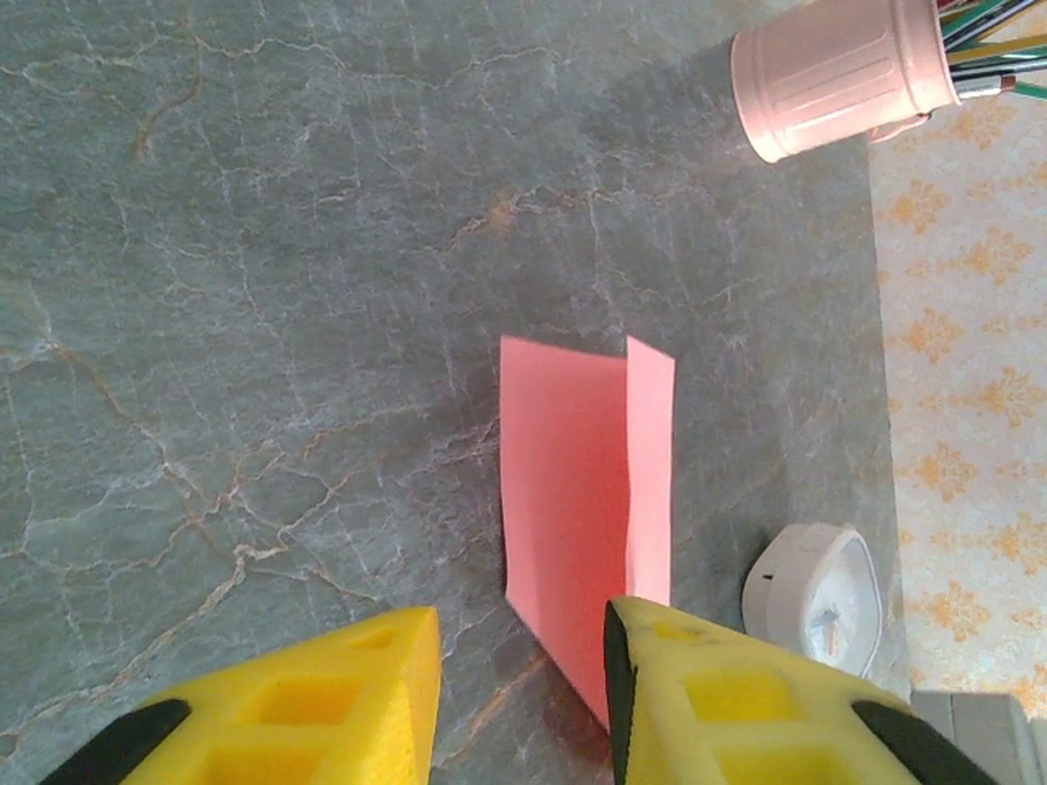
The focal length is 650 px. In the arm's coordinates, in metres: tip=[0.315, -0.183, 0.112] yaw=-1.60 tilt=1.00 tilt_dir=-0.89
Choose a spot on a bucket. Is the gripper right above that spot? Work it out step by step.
Bucket: pixel (838, 69)
Where the gripper would land: (219, 573)
Offset right in the picture ≈ 0.322 m
Offset up in the picture ≈ 0.264 m
Picture right, in the arm's axes = (cos(yaw), sin(yaw)) = (cos(-1.60), sin(-1.60)) = (-0.029, -1.000)
Picture up, in the arm's axes = (-sin(yaw), cos(yaw)) = (1.000, -0.029)
Move = offset right · picture right + offset up · picture up = 0.322 · (-0.029, -1.000) + 0.264 · (1.000, -0.029) = (0.255, -0.330) m
New position = tip + move = (0.315, -0.183) + (0.255, -0.330) = (0.570, -0.513) m
Length of the move = √(0.255² + (-0.330)²) = 0.417 m
Lined up (within 0.02 m)? 0.417 ≥ 0.02, so no
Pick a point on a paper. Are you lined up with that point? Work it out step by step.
Paper: pixel (586, 417)
Where the gripper would land: (219, 573)
Offset right in the picture ≈ 0.149 m
Offset up in the picture ≈ 0.047 m
Picture right, in the arm's axes = (cos(yaw), sin(yaw)) = (cos(-1.60), sin(-1.60)) = (-0.029, -1.000)
Picture up, in the arm's axes = (-sin(yaw), cos(yaw)) = (1.000, -0.029)
Move = offset right · picture right + offset up · picture up = 0.149 · (-0.029, -1.000) + 0.047 · (1.000, -0.029) = (0.043, -0.150) m
New position = tip + move = (0.315, -0.183) + (0.043, -0.150) = (0.358, -0.333) m
Length of the move = √(0.043² + (-0.150)²) = 0.156 m
Lined up (within 0.02 m)? 0.156 ≥ 0.02, so no
